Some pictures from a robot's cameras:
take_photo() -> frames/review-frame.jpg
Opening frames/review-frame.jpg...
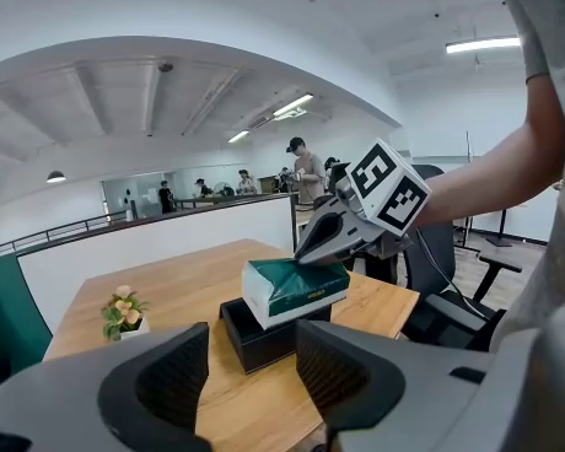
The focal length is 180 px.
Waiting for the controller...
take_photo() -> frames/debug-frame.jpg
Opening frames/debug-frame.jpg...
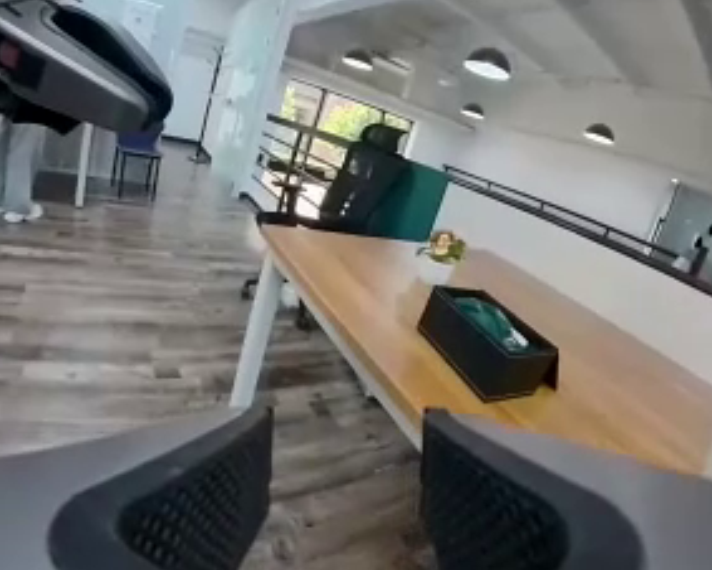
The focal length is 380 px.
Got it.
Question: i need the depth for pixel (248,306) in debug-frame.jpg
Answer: 2.098 m

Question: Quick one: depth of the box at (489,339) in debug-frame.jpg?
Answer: 0.567 m

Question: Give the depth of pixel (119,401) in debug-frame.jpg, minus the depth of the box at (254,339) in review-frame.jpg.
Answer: 0.934 m

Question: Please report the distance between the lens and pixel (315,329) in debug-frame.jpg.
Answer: 2.105 m

